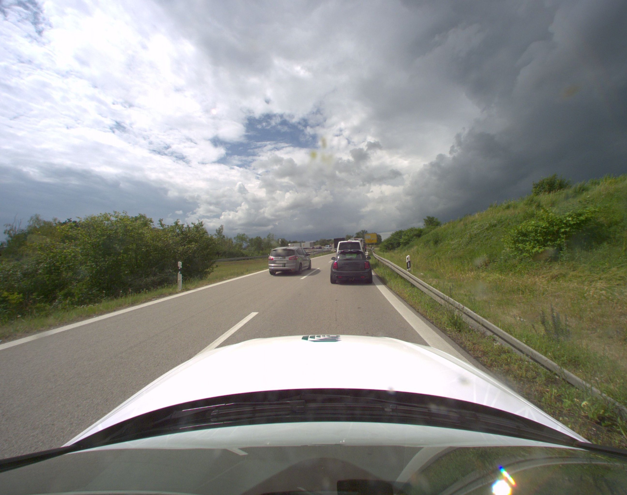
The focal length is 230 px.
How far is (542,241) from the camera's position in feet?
33.7

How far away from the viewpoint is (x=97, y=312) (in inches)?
232

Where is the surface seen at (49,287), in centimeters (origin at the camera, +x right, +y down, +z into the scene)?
(-1263, 194, 1103)

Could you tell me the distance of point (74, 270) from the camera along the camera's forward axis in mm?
11180

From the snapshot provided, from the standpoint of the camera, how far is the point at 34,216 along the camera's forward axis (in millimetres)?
43037

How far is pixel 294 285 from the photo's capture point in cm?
948

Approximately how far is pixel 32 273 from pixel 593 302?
18.2 meters

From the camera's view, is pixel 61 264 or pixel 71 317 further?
pixel 61 264

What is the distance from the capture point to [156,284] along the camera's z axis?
42.9 feet

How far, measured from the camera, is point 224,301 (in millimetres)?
6869

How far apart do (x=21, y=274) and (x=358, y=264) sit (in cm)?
1375

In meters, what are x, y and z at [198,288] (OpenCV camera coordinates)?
(-4.82, 1.68, 9.46)

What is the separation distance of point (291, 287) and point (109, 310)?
5335 mm

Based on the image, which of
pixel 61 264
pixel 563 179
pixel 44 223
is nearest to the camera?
pixel 61 264

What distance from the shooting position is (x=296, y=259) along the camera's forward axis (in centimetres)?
1294

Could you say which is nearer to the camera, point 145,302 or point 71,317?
point 71,317

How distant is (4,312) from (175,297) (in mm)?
5606

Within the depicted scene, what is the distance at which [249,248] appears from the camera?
262ft

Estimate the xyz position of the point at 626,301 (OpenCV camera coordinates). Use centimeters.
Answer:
(581, 103, 442)

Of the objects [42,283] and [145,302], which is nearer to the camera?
[145,302]

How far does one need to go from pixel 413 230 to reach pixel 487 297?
44767 mm

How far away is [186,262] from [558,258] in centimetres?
2047

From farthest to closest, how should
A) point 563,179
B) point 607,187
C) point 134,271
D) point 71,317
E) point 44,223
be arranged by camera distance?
1. point 44,223
2. point 563,179
3. point 607,187
4. point 134,271
5. point 71,317
